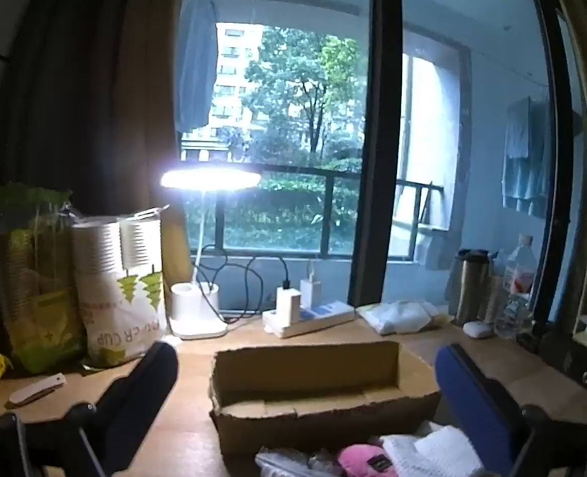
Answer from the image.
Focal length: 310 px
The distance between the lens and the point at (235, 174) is 45.0 cm.
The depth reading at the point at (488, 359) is 46.7 cm.
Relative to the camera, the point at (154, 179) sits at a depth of 51.5 cm.
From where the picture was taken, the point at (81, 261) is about 35.1 cm away.
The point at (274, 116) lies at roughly 73.6 cm from the camera.
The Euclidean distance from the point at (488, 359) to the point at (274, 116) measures 72.5 cm.
